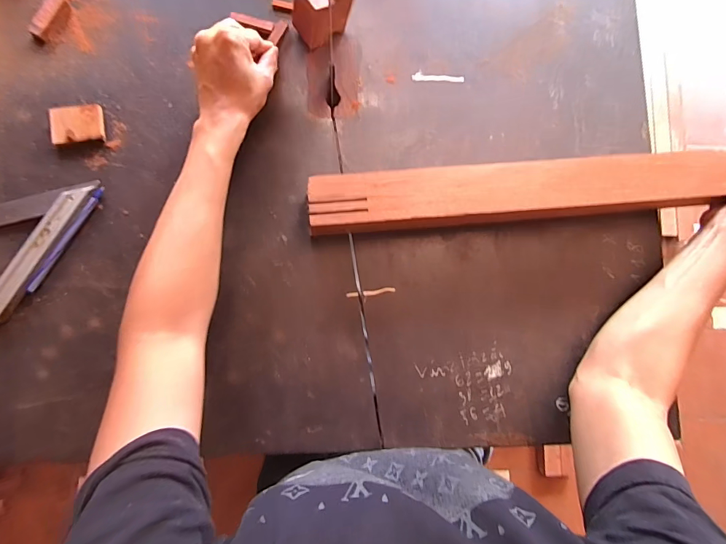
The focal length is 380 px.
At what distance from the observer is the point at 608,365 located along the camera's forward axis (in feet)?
1.351

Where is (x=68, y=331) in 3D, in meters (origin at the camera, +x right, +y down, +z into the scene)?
(-0.331, 0.067, 0.432)

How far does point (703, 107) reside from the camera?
4.713ft

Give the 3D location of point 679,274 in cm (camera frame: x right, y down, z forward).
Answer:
(35.2, 0.3, 42.7)

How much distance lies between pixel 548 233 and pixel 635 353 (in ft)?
0.533

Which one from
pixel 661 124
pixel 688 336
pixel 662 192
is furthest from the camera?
pixel 661 124

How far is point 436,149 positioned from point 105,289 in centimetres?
42.4

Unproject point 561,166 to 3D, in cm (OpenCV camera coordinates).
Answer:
(22.3, -11.8, 43.3)

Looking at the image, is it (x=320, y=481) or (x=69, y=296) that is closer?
(x=320, y=481)

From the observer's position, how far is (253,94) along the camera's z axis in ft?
1.395

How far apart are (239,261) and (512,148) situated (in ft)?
1.195

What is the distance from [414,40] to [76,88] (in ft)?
1.381

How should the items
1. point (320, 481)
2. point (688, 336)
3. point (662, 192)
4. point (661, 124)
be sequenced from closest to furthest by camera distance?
point (320, 481) < point (688, 336) < point (662, 192) < point (661, 124)

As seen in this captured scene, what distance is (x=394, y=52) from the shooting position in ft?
1.622

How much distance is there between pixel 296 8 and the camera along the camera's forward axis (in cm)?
45.9

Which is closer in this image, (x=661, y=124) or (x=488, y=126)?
(x=488, y=126)

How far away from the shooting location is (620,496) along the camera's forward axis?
296 mm

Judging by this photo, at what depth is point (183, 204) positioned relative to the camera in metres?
0.369

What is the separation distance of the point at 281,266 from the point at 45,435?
32.6 cm

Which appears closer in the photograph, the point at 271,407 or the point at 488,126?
the point at 271,407

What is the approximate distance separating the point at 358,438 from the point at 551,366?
0.246 metres

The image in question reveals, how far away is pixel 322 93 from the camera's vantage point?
1.584 ft

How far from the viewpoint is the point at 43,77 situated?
0.465 metres
